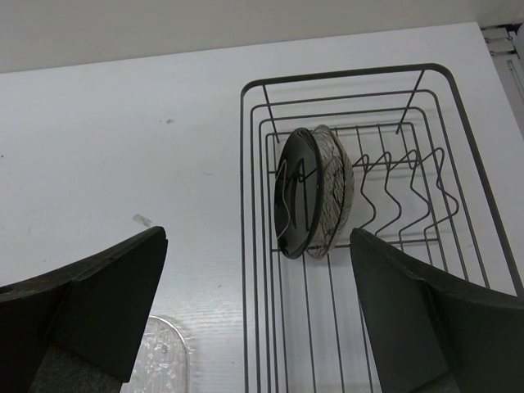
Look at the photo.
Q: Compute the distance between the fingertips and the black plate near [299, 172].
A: 21.4 centimetres
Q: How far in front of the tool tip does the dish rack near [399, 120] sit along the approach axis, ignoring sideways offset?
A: 31.1 centimetres
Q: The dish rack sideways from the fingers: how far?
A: right 19.7 centimetres
